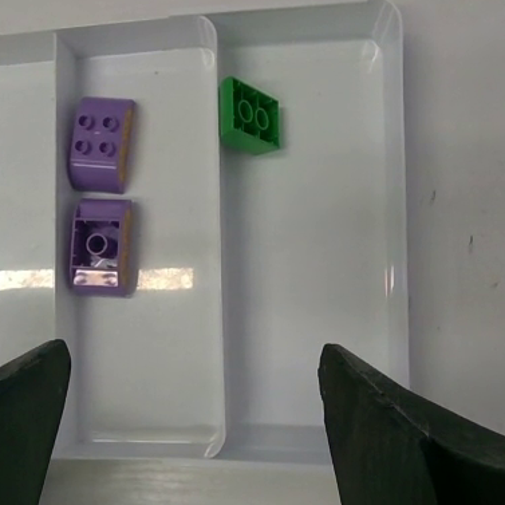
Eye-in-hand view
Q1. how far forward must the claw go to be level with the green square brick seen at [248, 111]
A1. About 7.8 in

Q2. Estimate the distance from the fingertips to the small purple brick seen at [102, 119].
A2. About 9.0 in

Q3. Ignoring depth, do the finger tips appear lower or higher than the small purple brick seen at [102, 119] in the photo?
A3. Lower

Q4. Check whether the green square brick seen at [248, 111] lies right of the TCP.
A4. Yes

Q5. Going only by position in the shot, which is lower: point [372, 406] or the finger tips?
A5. Point [372, 406]

